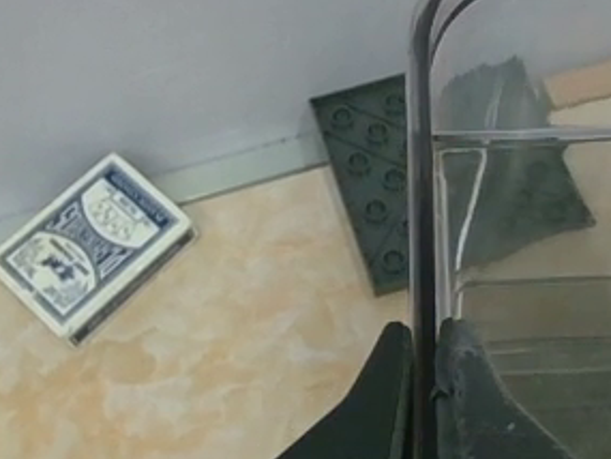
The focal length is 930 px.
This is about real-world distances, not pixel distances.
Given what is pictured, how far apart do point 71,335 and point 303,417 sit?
12.5 centimetres

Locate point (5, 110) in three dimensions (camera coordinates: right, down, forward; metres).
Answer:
(-0.148, -0.060, 0.487)

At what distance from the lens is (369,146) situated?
527 millimetres

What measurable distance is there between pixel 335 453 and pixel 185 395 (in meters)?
0.40

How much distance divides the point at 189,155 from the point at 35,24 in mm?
129

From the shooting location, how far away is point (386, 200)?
0.51 meters

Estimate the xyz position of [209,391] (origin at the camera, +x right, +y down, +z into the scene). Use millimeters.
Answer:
(-47, 82, 483)

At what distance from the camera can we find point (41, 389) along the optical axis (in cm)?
49.3

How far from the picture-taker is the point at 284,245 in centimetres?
51.6

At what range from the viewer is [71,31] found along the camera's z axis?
1.492 ft

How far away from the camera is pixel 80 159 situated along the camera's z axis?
534 millimetres

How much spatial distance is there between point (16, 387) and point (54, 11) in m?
0.19

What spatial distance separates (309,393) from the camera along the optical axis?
0.48 metres

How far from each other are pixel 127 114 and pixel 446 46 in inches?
14.27

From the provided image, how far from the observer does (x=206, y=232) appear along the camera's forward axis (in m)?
0.52

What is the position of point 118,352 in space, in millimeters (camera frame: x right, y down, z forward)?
(-94, 64, 498)

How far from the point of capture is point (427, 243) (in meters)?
0.15
